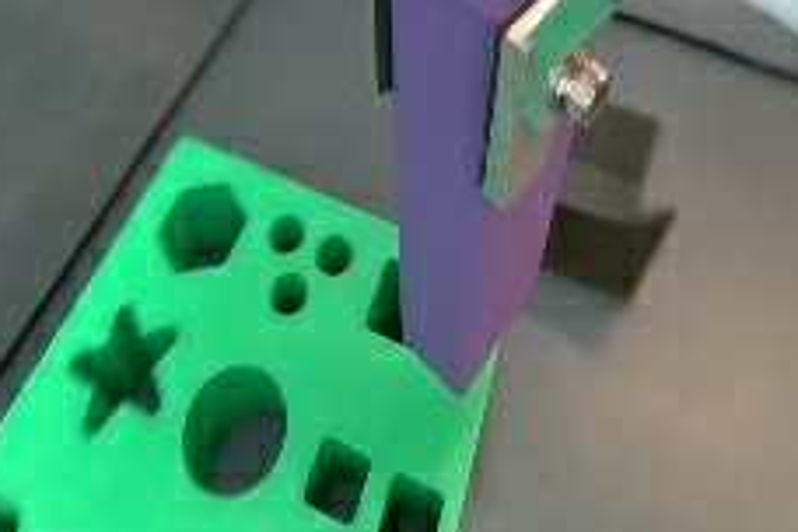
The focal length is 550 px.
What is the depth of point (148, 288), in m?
0.314
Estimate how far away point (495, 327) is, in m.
0.224
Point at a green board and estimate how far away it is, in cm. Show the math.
Location: (173, 421)
Opposite edges: (23, 388), (467, 487)
Apparent span = sqrt((467 - 23)**2 + (487 - 388)**2) = 455 px
Physical span ~ 23.4 cm
Depth = focal length * physical span / apparent span = 550 * 23.4 / 455 = 28.3 cm
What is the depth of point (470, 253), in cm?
17.4
